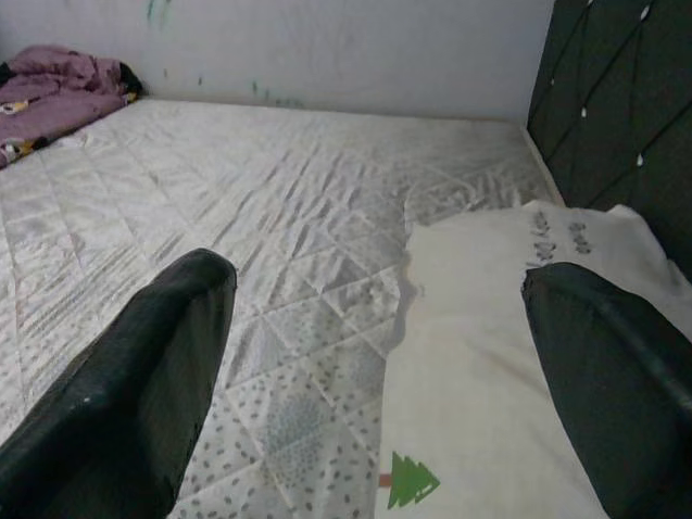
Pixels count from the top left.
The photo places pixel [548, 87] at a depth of 1.118 metres.
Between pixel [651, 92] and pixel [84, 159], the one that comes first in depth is pixel [651, 92].
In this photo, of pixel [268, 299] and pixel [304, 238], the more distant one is pixel [304, 238].
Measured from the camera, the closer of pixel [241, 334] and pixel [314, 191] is pixel [241, 334].
